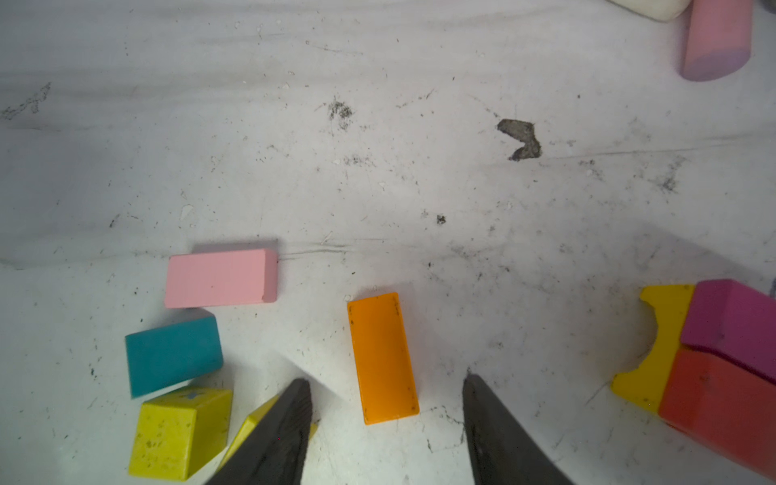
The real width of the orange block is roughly 2.9 cm.
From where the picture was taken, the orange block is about 14.3 cm away.
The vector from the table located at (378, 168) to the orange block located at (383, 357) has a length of 10.7 cm.
